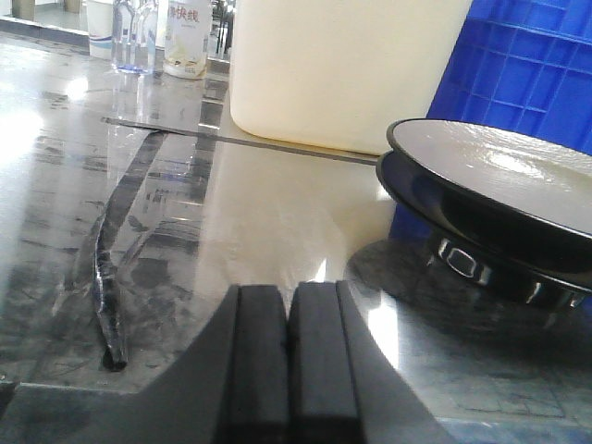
Depth reading at the point at column 484, row 77? Tell me briefly. Answer: Close to 522 mm.
Depth reading at the point at column 209, row 353? Tell me briefly. Answer: Close to 79 mm.
Depth reading at the point at column 409, row 81? Tell me briefly. Answer: Close to 485 mm.
Depth reading at the point at column 401, row 85? Tell me briefly. Answer: Close to 486 mm.
Depth reading at the point at column 283, row 18? Tell me briefly. Answer: Close to 436 mm.
Depth reading at the point at column 293, row 418? Tell me briefly. Answer: Close to 73 mm.
Kindly provide the distance between the point at column 484, row 279 and the point at column 484, row 77. Tell me briefly. Answer: ~310 mm
What's the camera's distance to the point at column 484, row 279? Tell me briefly. Answer: 299 mm or so.
